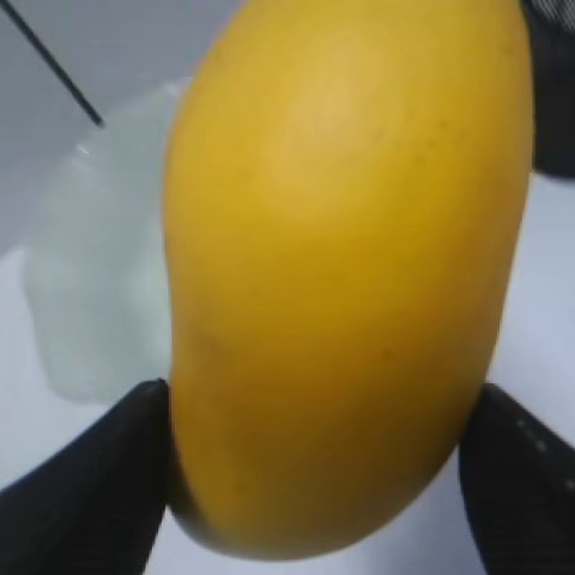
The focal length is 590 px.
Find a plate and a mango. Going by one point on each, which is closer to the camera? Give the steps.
Plate: at (100, 289), depth ≈ 33.0 cm
Mango: at (338, 240), depth ≈ 7.4 cm
Depths: 7.4 < 33.0
Answer: mango
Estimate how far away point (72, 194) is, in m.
0.334
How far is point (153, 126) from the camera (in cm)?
34.4
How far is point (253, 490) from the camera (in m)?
0.095
